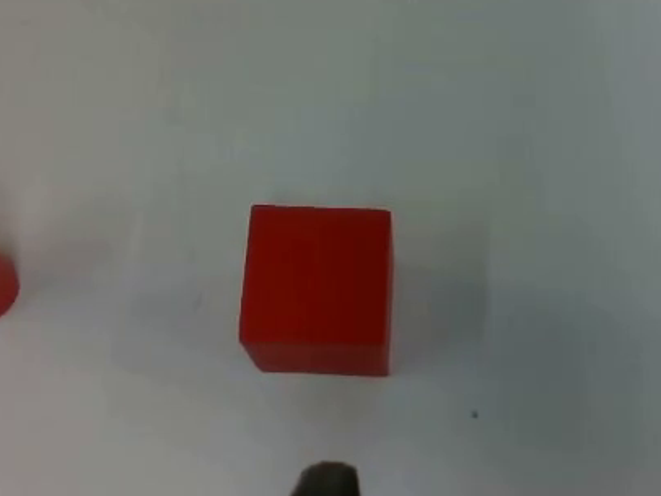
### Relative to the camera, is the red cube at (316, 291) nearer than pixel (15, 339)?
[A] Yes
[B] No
[A] Yes

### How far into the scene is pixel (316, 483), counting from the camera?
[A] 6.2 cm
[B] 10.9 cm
[B] 10.9 cm

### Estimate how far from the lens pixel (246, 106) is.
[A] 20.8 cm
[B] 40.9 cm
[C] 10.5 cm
[B] 40.9 cm

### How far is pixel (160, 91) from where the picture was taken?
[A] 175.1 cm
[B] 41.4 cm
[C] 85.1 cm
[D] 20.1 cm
[B] 41.4 cm

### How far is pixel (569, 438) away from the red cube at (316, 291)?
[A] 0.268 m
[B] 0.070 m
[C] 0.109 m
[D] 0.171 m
[C] 0.109 m

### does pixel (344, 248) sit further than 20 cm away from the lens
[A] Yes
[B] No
[A] Yes

